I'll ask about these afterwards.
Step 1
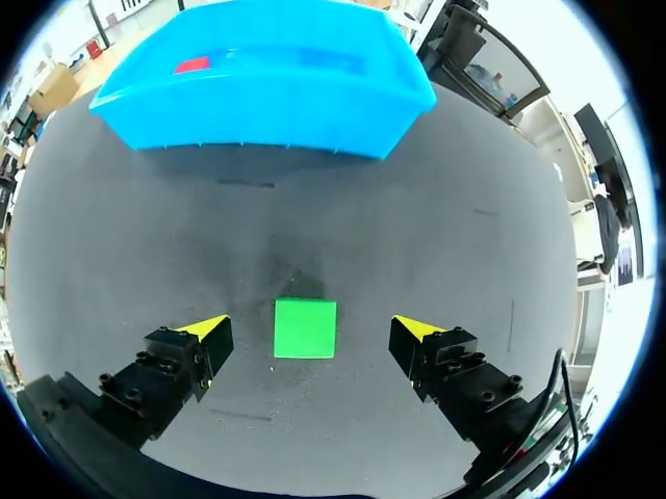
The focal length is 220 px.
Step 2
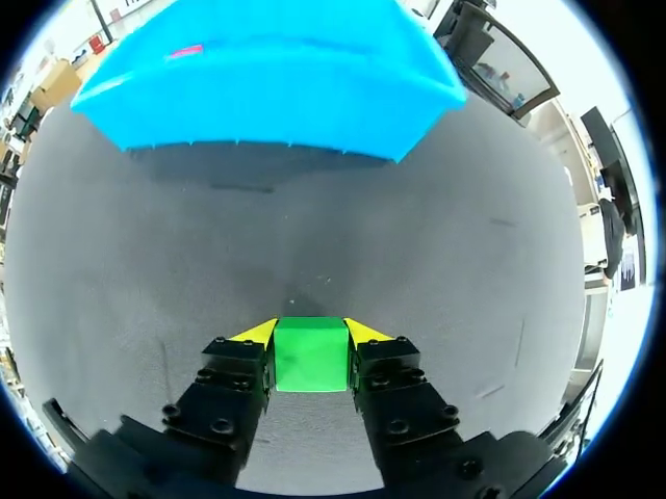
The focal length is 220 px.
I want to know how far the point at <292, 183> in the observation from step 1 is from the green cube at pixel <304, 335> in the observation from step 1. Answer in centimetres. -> ~9.2 cm
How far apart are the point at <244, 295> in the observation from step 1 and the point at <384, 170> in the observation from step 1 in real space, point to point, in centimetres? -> ~12.7 cm
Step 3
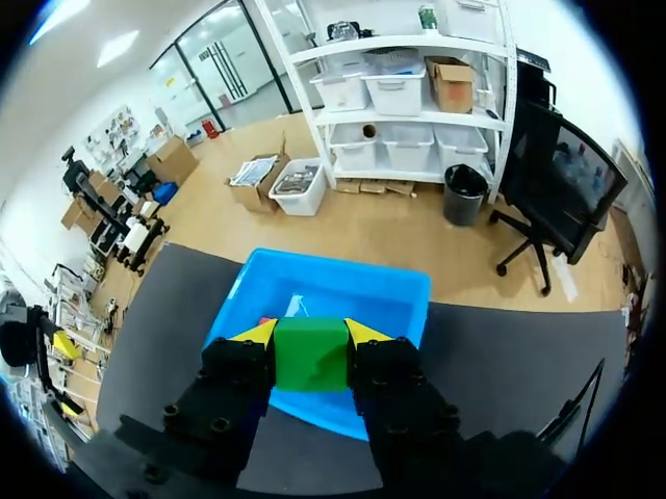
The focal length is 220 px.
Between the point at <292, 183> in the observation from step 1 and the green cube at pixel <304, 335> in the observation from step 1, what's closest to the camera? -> the green cube at pixel <304, 335> in the observation from step 1
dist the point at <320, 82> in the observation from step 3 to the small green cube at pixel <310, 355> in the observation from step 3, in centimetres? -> ~123.1 cm
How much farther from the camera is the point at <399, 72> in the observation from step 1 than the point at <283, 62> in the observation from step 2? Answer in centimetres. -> 3.9 cm
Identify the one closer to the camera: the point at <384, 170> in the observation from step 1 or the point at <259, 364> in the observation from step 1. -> the point at <259, 364> in the observation from step 1
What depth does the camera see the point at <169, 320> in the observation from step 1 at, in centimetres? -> ~10.9 cm
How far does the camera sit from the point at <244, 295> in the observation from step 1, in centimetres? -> ~12.1 cm
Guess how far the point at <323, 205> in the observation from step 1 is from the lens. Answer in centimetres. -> ~13.8 cm
